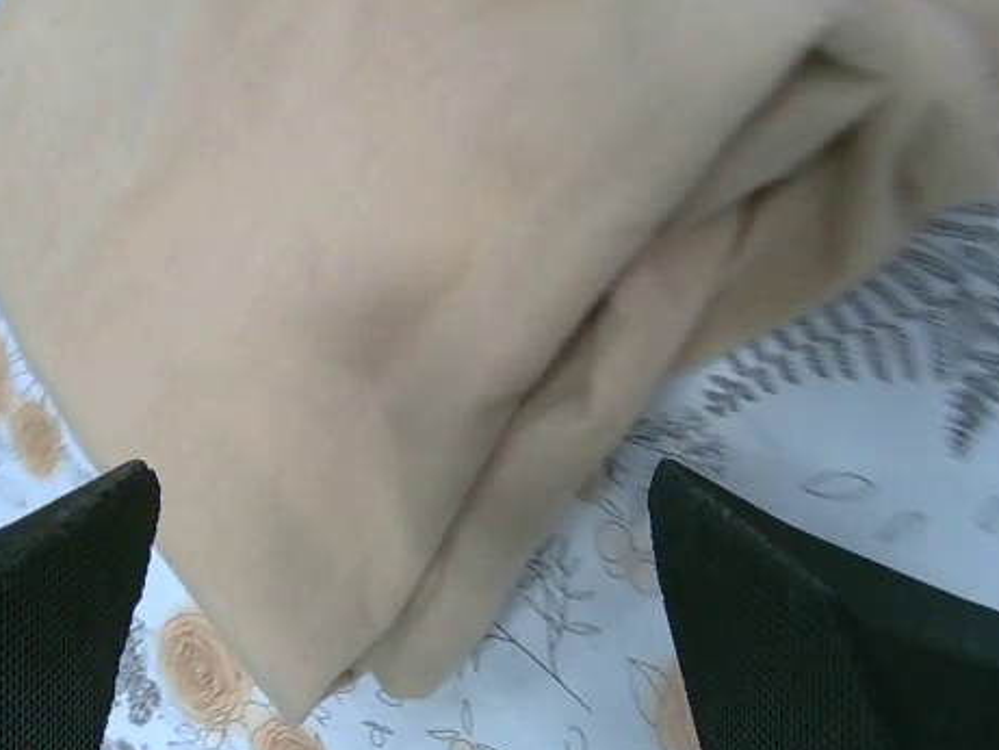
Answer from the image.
I need to move sideways to line up with the tan cloth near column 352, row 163, and the move is 11 millimeters left.
The axial distance from the jaws to the tan cloth is 74 millimeters.
